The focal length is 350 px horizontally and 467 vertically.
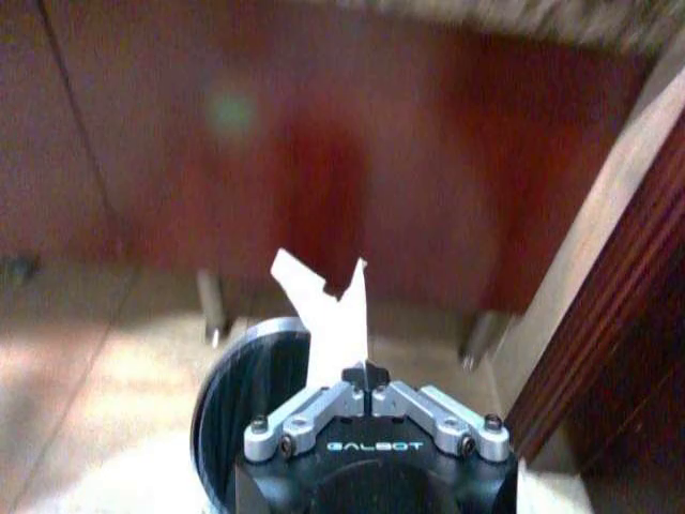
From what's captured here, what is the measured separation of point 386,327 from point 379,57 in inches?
21.45

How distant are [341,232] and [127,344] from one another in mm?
546

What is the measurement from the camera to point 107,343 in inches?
30.63

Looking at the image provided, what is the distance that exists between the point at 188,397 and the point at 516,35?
746mm

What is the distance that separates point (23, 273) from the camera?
853mm

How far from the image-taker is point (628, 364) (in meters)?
0.520

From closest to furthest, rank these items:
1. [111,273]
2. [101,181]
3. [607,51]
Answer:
1. [607,51]
2. [101,181]
3. [111,273]

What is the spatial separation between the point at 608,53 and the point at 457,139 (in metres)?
0.197

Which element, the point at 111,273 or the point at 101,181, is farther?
the point at 111,273

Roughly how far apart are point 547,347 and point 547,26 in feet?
1.271

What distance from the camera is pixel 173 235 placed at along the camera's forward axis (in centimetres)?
61.0

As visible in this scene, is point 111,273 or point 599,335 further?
point 111,273

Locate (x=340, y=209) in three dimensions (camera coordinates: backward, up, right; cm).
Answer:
(-57.5, 6.7, -0.5)

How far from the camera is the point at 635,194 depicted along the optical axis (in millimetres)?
463

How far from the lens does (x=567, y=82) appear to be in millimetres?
465

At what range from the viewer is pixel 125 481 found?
62.5cm

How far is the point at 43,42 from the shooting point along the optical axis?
45.9 centimetres

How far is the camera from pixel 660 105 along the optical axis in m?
0.436

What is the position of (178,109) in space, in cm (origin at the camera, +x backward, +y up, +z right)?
(-49.7, 16.5, -23.6)

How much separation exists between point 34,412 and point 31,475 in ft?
0.331

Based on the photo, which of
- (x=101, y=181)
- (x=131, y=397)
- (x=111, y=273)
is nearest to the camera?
(x=101, y=181)

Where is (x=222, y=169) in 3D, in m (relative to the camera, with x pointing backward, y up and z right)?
(-0.544, 0.110, -0.190)

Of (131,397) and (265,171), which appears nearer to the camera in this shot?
(265,171)
